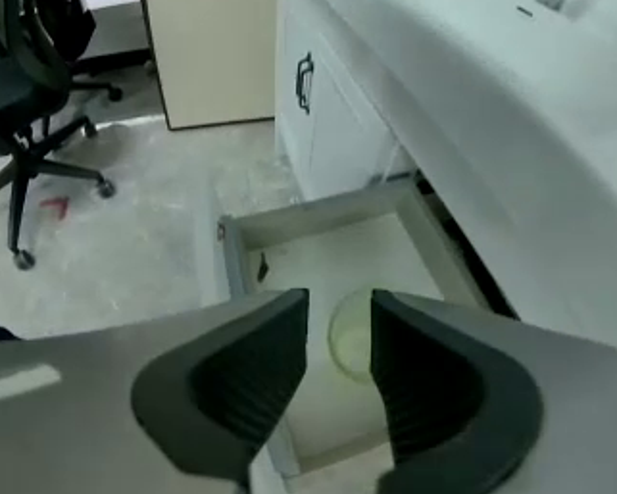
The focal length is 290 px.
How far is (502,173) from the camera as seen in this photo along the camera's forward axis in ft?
0.467

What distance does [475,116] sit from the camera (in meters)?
0.142

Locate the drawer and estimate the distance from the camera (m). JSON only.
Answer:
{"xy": [323, 208], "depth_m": 0.335}

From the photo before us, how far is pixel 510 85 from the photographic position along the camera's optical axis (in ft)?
0.370

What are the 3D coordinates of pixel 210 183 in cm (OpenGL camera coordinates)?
(-36.1, 21.6, -103.4)

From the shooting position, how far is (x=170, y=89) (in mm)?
994

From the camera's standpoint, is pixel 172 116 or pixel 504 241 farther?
pixel 172 116

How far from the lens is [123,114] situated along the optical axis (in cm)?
118.6

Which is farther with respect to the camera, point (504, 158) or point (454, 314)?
point (504, 158)

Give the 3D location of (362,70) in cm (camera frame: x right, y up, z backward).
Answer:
(6.3, 21.2, -30.3)

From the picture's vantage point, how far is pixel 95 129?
111.8 cm

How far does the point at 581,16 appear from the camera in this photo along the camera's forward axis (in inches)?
10.41

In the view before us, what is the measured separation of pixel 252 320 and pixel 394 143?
284 mm

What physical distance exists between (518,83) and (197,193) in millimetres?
1043

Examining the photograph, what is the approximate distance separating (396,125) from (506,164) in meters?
0.165

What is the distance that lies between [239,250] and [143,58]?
5.625 ft

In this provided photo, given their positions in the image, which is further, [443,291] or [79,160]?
[79,160]

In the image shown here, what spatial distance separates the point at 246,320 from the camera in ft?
0.285
